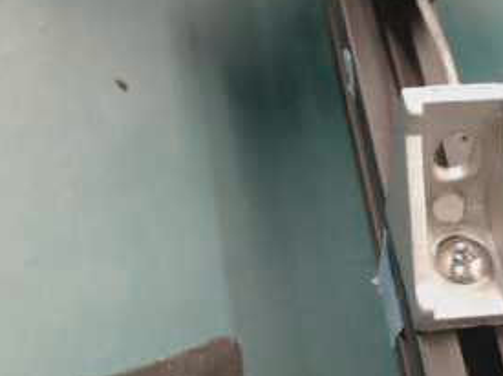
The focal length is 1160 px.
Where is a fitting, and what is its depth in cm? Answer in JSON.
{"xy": [461, 229], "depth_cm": 19.4}
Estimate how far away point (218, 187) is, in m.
0.252
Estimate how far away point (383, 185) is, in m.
0.206
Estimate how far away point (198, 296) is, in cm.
23.2
